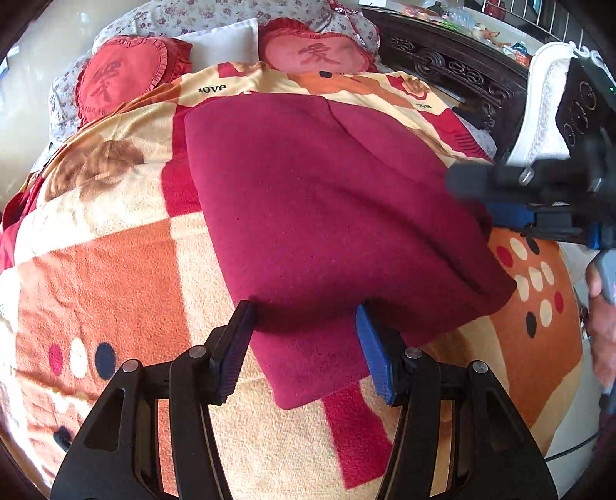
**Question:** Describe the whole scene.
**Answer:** A dark red folded garment lies on a bed covered with a patterned blanket in orange, cream and red, with black gripper jaws reaching over it from the bottom of the view. Cushions and a white pillow sit at the far end, beside a dark carved piece of furniture. Part of another black device and a hand show at the right edge.

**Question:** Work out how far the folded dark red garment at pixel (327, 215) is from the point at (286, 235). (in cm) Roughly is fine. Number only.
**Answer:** 3

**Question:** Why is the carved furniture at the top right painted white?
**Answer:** It isn't white; the carved furniture is dark.

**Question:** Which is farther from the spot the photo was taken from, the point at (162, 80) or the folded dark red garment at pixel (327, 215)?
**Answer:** point at (162, 80)

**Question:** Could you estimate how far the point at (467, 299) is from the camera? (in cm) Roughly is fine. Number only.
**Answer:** 13

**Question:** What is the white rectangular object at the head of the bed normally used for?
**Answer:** Resting the head on

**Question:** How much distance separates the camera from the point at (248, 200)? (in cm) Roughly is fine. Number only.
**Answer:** 14

